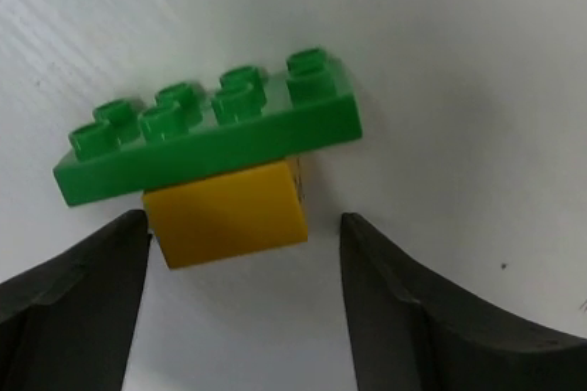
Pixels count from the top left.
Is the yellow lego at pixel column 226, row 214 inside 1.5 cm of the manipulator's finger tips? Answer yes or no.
No
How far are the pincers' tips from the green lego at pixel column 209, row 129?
0.045 m
